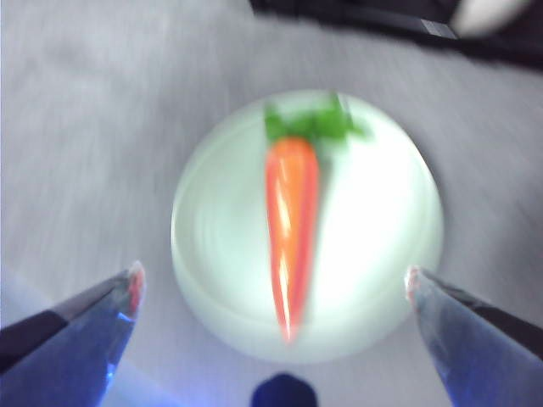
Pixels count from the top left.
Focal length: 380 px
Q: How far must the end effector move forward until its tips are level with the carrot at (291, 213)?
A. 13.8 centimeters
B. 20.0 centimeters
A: A
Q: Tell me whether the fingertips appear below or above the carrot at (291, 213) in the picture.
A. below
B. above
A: A
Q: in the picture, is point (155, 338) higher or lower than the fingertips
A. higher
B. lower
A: B
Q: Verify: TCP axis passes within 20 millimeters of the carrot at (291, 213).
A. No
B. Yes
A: A
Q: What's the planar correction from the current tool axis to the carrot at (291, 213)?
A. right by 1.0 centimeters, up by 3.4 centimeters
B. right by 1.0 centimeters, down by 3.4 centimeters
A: B
